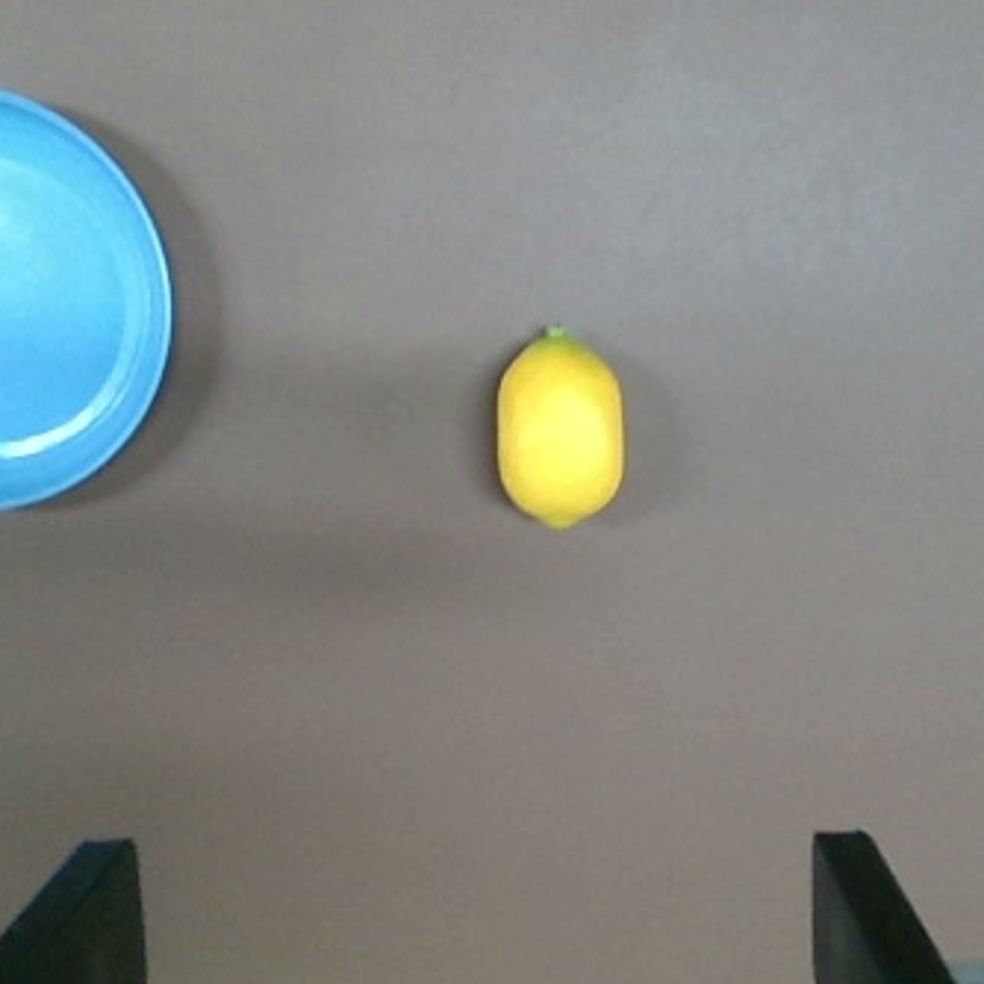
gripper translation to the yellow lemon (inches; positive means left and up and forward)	(-1, 1, 14)
